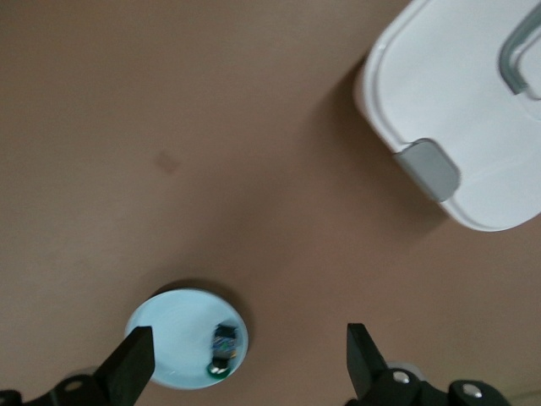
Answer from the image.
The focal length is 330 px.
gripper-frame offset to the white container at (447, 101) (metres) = 0.163 to the right, 0.143 up, 0.134 forward
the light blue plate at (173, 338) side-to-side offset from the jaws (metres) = 0.150 to the left
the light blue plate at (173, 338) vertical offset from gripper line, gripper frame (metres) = 0.181 down
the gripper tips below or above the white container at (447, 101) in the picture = below
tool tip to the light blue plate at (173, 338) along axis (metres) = 0.346
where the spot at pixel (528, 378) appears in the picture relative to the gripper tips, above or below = below
